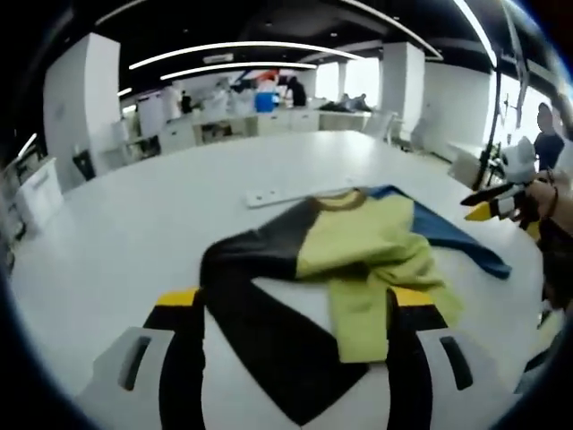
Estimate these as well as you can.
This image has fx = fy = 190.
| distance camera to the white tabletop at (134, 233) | 0.279 meters |
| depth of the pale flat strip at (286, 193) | 0.400 meters |
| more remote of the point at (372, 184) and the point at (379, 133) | The point at (379, 133) |
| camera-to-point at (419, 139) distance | 2.614 meters |
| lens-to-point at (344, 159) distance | 0.601 meters |
